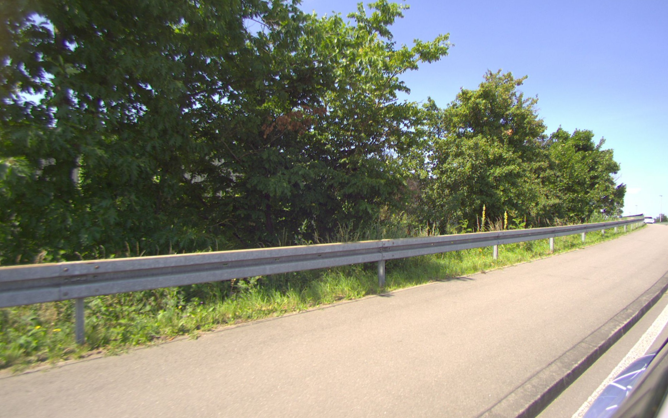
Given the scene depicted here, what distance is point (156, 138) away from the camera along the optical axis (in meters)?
5.95

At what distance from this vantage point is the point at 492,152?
13.4 m

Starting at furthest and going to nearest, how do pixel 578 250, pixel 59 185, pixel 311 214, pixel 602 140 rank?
pixel 602 140 → pixel 578 250 → pixel 311 214 → pixel 59 185

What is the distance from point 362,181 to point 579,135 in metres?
34.4

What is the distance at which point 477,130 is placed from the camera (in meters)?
14.7

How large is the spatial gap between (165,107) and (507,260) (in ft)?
25.1

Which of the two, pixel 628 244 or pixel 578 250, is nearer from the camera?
pixel 578 250

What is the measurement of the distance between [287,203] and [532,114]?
10.7 m

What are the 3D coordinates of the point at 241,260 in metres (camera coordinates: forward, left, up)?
(11.37, 2.93, -1.56)

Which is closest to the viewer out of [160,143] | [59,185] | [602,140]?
[59,185]

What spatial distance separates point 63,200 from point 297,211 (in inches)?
235

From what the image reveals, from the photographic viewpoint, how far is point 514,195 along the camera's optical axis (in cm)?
1347

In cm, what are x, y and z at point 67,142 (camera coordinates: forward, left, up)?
(503, 375, 90)

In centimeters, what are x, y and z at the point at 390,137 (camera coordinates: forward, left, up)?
(1031, -162, 197)

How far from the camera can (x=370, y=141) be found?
10.9m

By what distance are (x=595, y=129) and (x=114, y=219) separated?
135 feet

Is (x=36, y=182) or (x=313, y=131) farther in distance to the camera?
(x=313, y=131)

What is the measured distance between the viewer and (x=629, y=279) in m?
7.07

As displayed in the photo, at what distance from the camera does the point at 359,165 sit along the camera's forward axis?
399 inches

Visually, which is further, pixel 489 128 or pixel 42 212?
pixel 489 128

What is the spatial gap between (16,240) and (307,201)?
5.73 metres

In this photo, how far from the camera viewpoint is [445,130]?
45.5ft

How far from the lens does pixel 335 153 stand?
10831 mm
